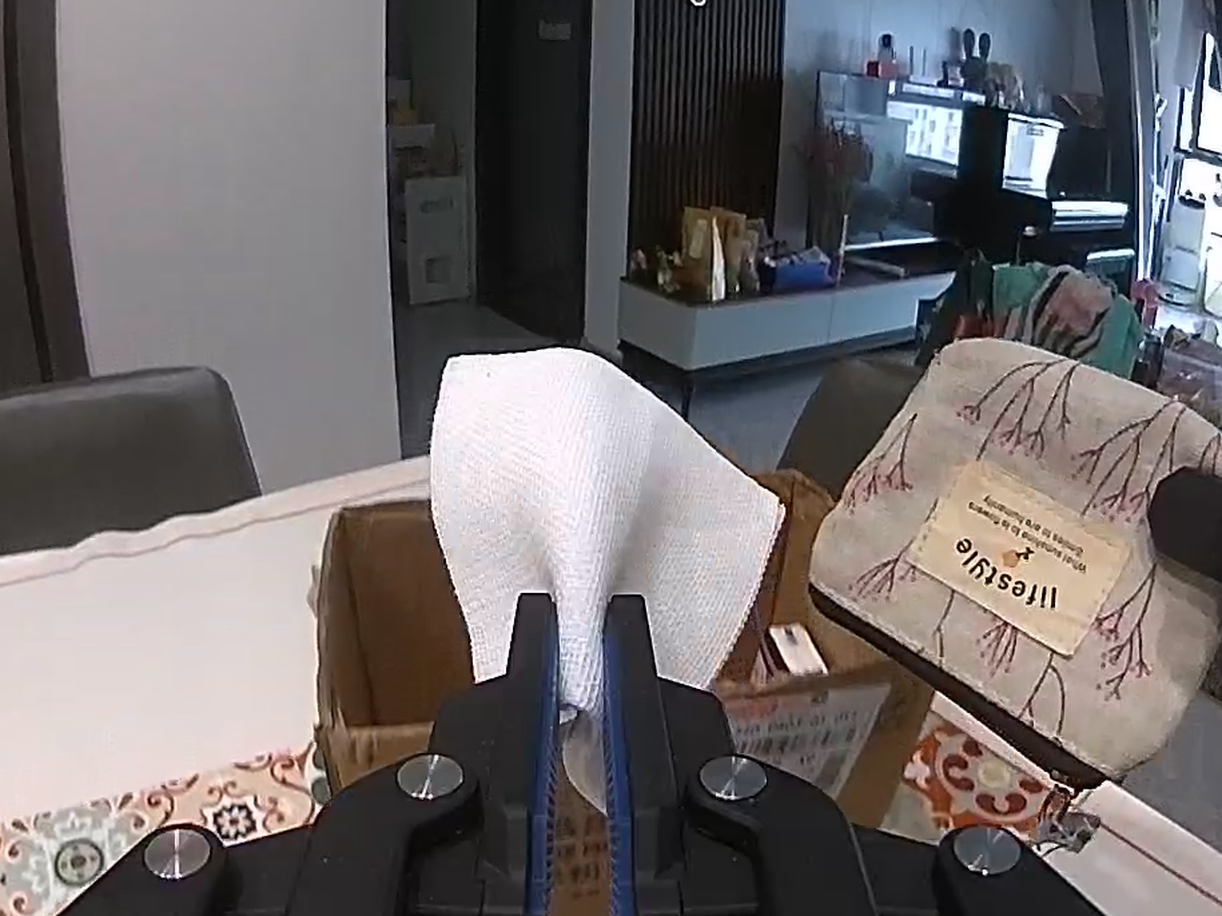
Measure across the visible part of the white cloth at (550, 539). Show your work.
Real size ≈ 6.7 cm
Endpoints: (431, 441), (713, 673)
Size in the image = √((713 − 431)² + (673 − 441)²) = 365 px
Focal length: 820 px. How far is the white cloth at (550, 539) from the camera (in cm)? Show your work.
Depth = focal length × real size / size in the image = 820 × 6.7 / 365 = 15.1 cm
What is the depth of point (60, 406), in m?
0.597
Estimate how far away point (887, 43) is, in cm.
285.3
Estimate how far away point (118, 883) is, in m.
0.060
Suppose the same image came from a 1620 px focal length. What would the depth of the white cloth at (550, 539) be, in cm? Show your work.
Depth = focal length × real size / size in the image = 1620 × 6.7 / 365 = 29.7 cm
